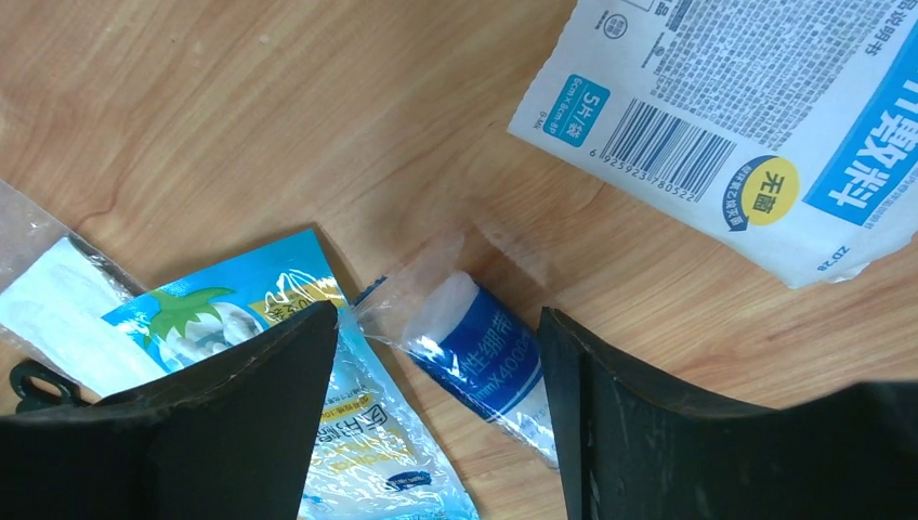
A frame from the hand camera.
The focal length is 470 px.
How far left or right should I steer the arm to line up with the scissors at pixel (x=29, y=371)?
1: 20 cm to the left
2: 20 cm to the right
1: 20 cm to the left
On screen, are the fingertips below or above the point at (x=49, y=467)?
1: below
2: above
2: above
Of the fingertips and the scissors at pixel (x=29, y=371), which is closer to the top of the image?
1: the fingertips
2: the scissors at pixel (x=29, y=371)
1: the fingertips
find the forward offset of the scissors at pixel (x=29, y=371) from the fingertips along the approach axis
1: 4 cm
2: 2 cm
2: 2 cm
